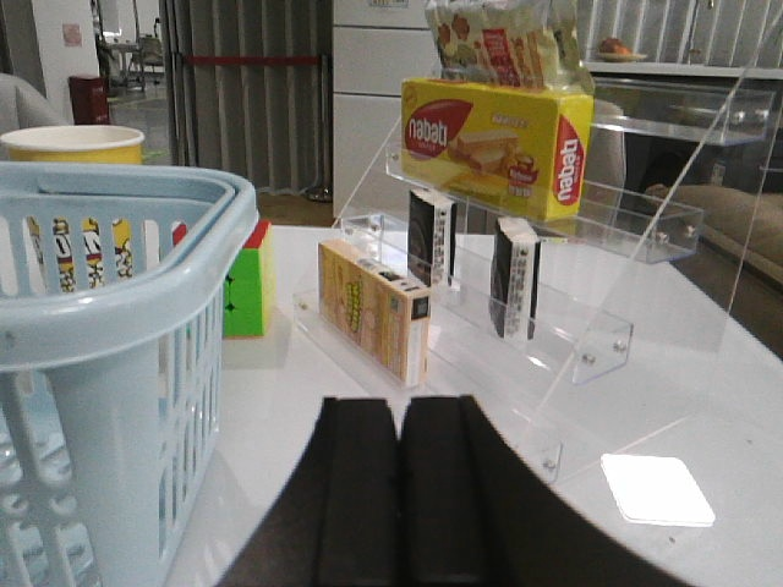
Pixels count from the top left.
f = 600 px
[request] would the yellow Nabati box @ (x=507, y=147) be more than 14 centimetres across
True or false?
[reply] False
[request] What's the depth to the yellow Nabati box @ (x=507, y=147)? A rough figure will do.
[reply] Its depth is about 19 inches.
